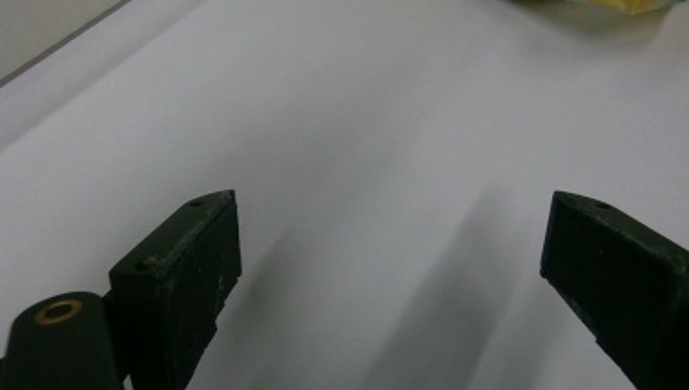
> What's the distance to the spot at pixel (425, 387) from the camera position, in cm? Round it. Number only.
11
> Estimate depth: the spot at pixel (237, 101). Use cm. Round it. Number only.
14
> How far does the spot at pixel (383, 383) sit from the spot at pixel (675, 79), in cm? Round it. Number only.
17
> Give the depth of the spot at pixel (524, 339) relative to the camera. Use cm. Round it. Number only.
12
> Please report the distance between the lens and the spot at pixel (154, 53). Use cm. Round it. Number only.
15
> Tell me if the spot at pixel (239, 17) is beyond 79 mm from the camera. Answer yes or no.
Yes
